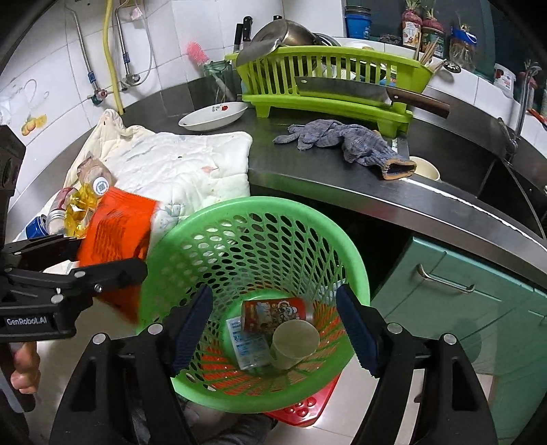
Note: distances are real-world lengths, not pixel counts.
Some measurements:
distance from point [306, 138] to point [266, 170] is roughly 9.3 centimeters
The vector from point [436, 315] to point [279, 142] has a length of 47.7 centimeters.
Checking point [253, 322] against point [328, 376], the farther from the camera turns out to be point [253, 322].
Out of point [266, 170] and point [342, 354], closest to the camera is point [342, 354].
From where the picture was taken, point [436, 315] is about 32.5 centimeters away.
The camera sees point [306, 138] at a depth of 31.9 centimeters.
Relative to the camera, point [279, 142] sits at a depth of 34.7 centimeters.
